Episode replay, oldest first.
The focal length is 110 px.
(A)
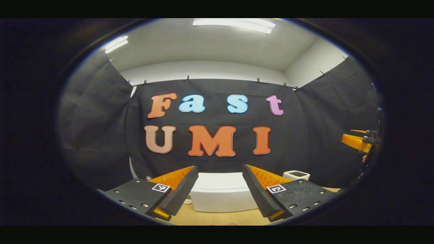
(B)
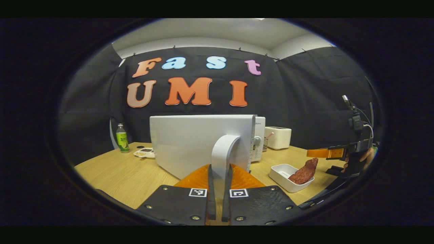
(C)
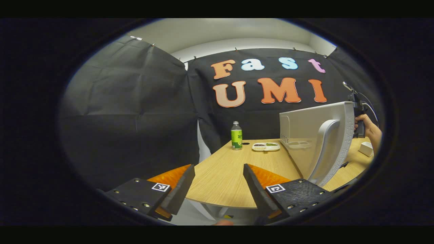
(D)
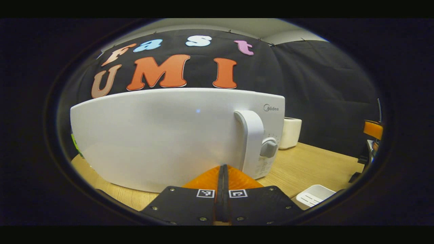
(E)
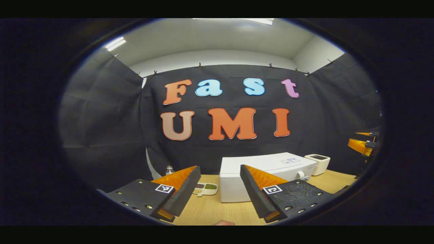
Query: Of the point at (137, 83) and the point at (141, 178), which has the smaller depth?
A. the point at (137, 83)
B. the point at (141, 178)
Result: B
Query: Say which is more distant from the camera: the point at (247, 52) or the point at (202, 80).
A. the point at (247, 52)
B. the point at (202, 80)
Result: A
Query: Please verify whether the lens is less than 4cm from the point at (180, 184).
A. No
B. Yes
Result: A
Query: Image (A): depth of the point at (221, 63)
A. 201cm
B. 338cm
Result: A
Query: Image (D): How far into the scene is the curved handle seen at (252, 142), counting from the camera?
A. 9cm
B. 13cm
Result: B
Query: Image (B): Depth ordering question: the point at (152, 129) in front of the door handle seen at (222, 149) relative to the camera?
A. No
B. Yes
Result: A
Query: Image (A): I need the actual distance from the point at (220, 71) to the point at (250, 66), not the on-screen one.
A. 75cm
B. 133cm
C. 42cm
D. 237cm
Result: A
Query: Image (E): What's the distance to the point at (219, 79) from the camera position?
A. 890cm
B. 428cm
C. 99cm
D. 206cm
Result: C
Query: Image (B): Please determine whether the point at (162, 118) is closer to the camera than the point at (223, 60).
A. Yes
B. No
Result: A
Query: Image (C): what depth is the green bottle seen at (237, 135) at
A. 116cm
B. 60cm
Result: B
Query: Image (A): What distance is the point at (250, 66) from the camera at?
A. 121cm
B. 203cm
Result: B
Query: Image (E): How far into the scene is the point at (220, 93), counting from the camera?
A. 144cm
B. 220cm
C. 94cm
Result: C
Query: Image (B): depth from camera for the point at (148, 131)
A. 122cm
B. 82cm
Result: B
